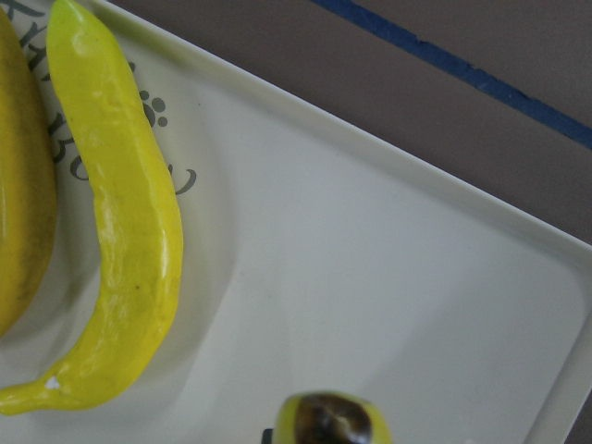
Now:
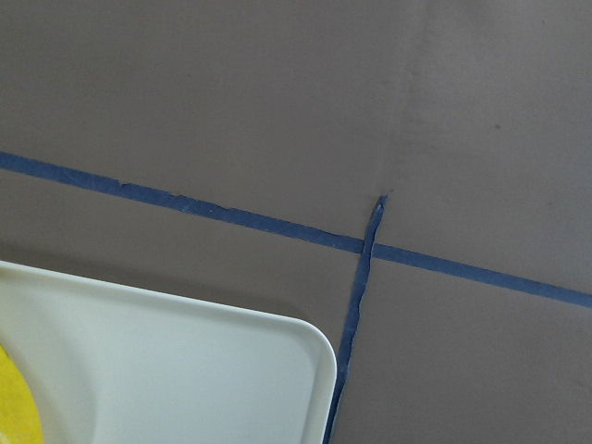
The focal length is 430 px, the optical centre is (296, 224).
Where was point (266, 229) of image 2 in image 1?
[567, 133]
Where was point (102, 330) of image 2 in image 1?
[362, 204]
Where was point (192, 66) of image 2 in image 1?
out of view
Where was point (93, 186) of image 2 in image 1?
[388, 36]
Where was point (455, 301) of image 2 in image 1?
out of view
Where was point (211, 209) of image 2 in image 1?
[510, 94]
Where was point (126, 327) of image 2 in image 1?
[388, 207]
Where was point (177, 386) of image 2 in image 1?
[426, 288]
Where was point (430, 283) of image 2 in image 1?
out of view
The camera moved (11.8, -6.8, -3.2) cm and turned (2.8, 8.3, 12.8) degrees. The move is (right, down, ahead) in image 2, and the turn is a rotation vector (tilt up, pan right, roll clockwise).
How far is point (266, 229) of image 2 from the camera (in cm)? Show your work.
Match in image 1: (567, 133)
Lens distortion: small
Without the rotation = (567, 133) rotated by (-2.8, -8.3, -12.8) degrees = (463, 114)
Parallax in x = 463 − 266 = 197 px
Pixels from centre = 463 − 296 = 167 px
Depth = (focal length × move right − pixels from centre × move ahead) / parallax = (430 × 11.8 − 167 × (-3.2)) / 197 = (5074 − (-534.4)) / 197 = 5608.4 / 197 = 28.5 cm
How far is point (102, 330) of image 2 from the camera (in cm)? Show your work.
Match in image 1: (362, 204)
Lens distortion: small
Without the rotation = (362, 204) rotated by (-2.8, -8.3, -12.8) degrees = (296, 218)
Parallax in x = 296 − 102 = 194 px
Pixels from centre = 296 − 296 = 0 px
Depth = (focal length × move right − pixels from centre × move ahead) / parallax = (430 × 11.8 − 0 × (-3.2)) / 194 = (5074 − 0) / 194 = 5074 / 194 = 26.2 cm
